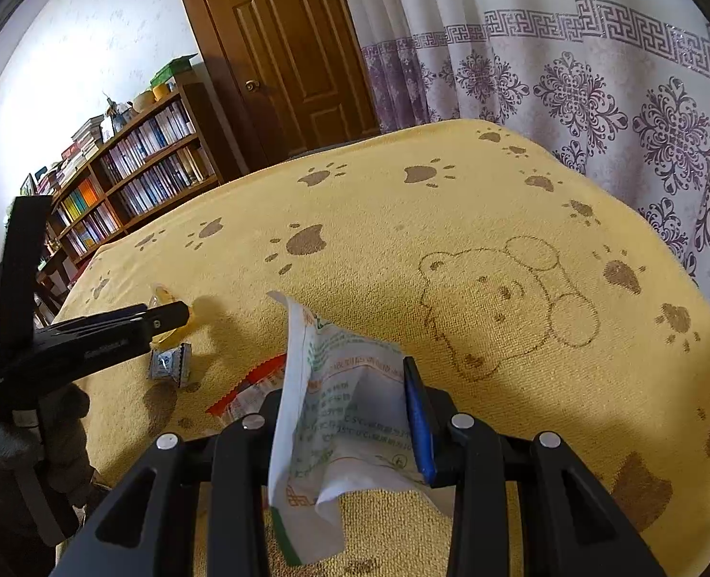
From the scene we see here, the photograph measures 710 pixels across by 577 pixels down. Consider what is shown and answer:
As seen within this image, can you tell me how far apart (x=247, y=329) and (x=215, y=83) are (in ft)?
5.332

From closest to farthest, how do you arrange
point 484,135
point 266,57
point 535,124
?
point 484,135 → point 535,124 → point 266,57

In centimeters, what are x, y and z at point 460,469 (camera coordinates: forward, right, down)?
(6.1, 2.7, 4.6)

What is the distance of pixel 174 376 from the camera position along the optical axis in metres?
0.168

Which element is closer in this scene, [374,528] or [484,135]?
[374,528]

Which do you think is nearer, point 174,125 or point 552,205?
point 552,205

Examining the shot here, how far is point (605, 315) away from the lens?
0.126 m

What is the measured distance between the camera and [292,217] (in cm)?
29.2

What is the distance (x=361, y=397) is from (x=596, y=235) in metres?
0.212

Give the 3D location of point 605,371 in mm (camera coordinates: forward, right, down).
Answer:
(106, 129, 43)

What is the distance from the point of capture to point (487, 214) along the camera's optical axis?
21.6 cm

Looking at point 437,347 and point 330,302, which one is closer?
point 437,347

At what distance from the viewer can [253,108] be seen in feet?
4.241

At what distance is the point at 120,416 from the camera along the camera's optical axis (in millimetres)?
165

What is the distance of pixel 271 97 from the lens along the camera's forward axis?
4.153ft

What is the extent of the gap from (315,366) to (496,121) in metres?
0.788

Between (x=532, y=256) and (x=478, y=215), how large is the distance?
0.062 metres

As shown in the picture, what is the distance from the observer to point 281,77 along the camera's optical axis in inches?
47.24

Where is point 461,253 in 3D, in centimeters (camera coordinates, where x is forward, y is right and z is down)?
(19.4, 7.3, -2.4)

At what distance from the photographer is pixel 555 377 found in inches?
4.57

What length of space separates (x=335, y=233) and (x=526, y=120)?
40.3 cm

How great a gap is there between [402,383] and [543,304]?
10.5 centimetres

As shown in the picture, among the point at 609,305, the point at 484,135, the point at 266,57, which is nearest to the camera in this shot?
the point at 609,305
